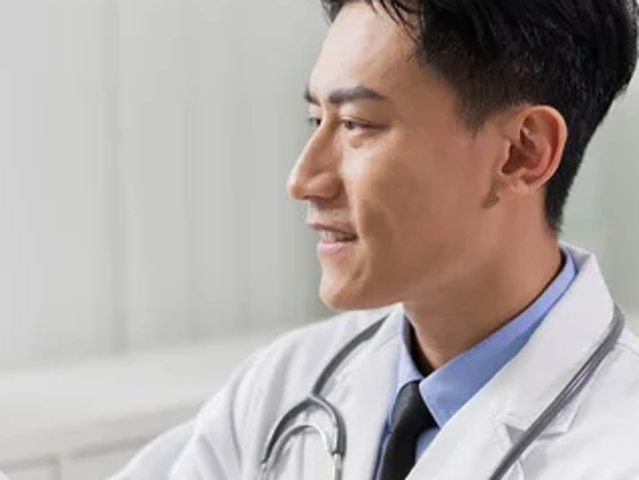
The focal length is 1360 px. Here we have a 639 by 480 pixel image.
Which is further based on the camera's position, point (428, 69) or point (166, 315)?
point (166, 315)

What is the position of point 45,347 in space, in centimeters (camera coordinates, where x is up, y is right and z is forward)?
(-18, -46, 228)

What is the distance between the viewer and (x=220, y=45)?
2396 mm

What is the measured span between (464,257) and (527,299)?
0.26ft

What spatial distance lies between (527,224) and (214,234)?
1.30 metres

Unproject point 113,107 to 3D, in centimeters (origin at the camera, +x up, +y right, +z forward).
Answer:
(22, -35, 229)

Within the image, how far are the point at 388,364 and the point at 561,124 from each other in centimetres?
29

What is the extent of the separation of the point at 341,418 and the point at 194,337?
1.23 meters

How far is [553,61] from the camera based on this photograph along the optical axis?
113cm

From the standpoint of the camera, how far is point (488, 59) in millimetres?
1120

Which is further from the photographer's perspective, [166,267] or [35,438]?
[166,267]

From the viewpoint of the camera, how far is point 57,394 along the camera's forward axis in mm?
2068

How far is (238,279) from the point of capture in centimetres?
248

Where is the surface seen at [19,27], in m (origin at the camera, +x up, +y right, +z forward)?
(0.34, -0.49, 2.17)

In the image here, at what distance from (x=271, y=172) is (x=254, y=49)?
0.22 metres

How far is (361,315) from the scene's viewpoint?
1.43 metres

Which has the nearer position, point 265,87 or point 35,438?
point 35,438

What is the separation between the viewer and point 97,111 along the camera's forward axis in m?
2.28

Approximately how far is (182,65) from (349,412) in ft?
3.99

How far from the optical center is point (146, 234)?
2356mm

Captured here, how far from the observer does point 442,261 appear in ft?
3.75

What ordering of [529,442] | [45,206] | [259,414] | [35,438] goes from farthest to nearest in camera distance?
[45,206], [35,438], [259,414], [529,442]

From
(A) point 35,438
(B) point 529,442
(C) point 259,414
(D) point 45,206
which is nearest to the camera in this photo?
(B) point 529,442
